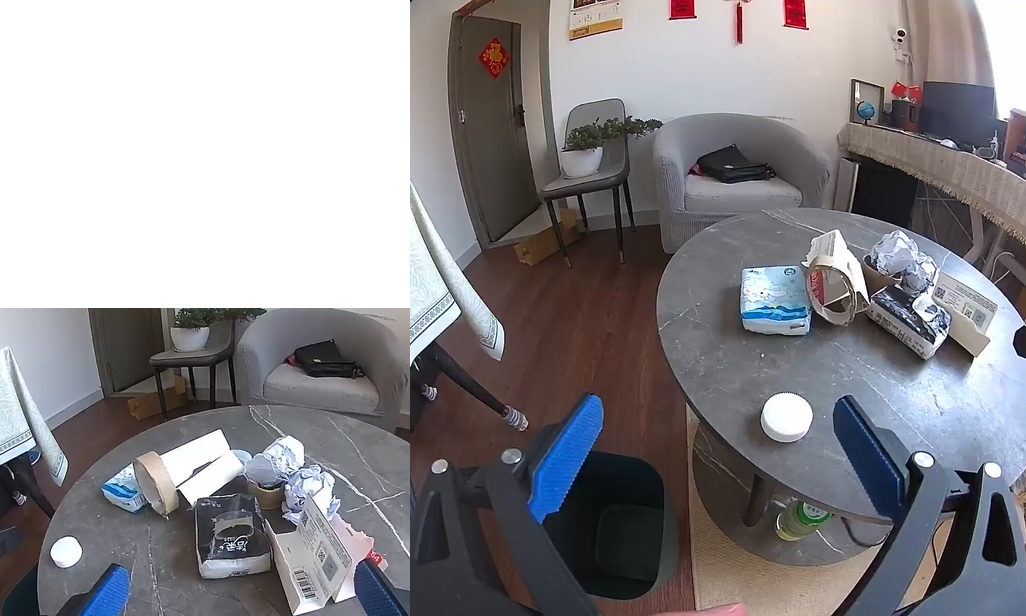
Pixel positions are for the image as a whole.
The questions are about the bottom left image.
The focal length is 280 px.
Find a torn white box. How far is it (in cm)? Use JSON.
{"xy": [315, 558], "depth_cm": 19.8}
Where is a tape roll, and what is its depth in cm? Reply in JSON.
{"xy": [155, 482], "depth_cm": 23.2}
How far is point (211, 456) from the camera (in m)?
0.275
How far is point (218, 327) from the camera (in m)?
1.477
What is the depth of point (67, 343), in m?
1.723
